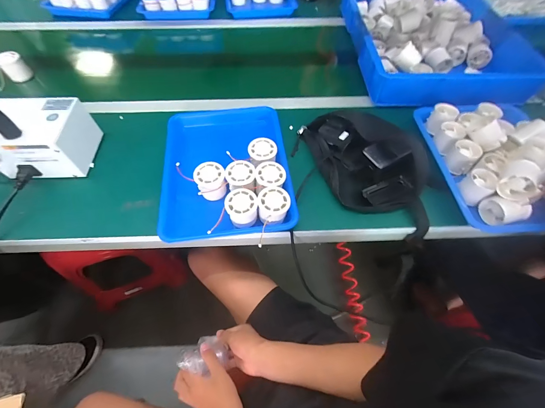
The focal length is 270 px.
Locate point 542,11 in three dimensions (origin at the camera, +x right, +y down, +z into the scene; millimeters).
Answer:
(1008, -721, 999)

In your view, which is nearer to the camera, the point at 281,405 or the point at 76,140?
the point at 281,405

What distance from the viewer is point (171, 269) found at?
1085mm

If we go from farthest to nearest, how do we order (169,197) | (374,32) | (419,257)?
1. (419,257)
2. (374,32)
3. (169,197)

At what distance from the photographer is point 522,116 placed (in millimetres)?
614

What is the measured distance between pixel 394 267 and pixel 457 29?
0.736 m

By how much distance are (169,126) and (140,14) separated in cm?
61.5

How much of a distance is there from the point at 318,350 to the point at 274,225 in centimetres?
22.4

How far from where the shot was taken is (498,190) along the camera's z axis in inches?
19.43

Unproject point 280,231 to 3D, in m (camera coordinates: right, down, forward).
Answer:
(0.014, 0.051, 0.504)

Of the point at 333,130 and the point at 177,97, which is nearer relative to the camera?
the point at 333,130

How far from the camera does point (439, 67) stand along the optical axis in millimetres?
760

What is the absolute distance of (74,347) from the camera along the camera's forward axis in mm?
909

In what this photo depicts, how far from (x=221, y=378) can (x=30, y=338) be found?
36.71 inches

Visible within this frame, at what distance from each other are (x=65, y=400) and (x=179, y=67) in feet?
7.047

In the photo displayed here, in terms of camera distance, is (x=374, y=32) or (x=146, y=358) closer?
(x=374, y=32)

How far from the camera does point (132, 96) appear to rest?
2.285 m

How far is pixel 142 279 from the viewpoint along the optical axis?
41.18 inches

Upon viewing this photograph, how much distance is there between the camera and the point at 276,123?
622 millimetres

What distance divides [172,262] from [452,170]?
99.0 cm

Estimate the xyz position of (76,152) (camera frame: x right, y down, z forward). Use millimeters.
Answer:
(-395, -104, 540)

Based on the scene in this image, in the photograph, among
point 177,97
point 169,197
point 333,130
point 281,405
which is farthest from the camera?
point 177,97

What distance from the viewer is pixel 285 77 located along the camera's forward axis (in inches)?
66.54
